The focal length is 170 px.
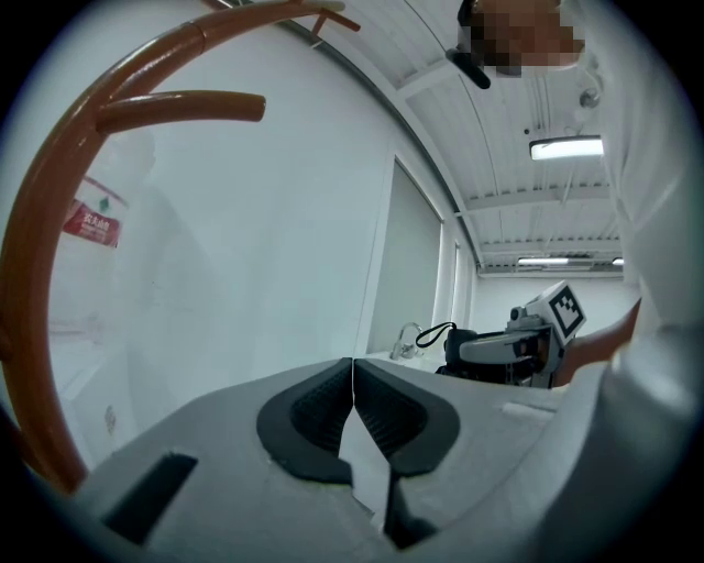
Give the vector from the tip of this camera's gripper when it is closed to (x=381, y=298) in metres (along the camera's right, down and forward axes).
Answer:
(0.194, 0.085, 1.059)

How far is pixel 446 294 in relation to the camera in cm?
209.0

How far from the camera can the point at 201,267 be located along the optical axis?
39.3 centimetres

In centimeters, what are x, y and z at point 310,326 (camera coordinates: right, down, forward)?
(-17.1, 19.1, 65.1)

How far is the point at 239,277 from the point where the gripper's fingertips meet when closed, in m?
0.523

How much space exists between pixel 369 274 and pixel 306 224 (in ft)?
1.391

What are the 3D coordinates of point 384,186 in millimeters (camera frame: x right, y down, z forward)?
(211, -622, 1016)

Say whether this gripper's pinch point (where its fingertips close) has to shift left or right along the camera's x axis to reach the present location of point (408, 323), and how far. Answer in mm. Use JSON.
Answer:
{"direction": "right", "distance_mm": 361}

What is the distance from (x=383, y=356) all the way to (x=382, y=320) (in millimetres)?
275

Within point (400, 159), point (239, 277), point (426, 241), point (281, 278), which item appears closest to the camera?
point (239, 277)

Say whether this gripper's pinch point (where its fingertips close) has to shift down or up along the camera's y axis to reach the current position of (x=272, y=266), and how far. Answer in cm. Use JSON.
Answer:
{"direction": "up", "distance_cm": 9.8}

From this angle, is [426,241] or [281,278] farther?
[426,241]

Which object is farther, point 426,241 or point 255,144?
point 426,241

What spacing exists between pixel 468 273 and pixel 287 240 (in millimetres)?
3852

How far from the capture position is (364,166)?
88.6 centimetres

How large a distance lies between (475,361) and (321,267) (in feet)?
2.032

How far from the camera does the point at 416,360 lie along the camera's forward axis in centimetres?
112.2

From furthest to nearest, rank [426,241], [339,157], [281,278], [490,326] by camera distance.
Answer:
[490,326] → [426,241] → [339,157] → [281,278]

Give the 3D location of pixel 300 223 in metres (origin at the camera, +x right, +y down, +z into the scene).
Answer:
(-0.206, -0.220, 0.623)

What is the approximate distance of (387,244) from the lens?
1.241 metres

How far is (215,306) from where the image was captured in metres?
0.418

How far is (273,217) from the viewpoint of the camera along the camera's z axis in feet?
1.794

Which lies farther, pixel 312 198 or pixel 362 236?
pixel 362 236

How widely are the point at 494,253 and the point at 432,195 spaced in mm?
2630

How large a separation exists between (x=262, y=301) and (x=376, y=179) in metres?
0.959

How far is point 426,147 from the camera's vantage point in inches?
52.71

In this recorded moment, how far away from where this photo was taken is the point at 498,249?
9.785ft
